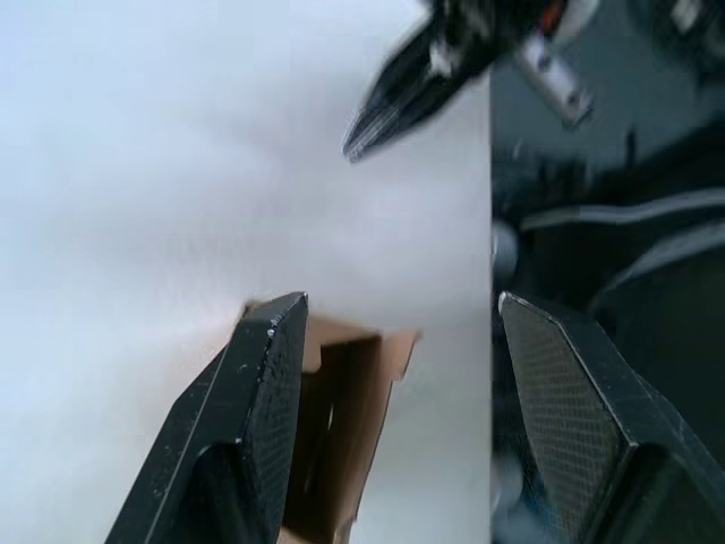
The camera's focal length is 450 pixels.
What is the depth value of the surface at (619,372), in mm?
Close to 64 mm.
How far back from the lens is the surface at (236,196), in mm?
Looks like 258 mm.
Depth estimate for the surface at (248,512), please. Use mm.
About 63 mm from the camera.
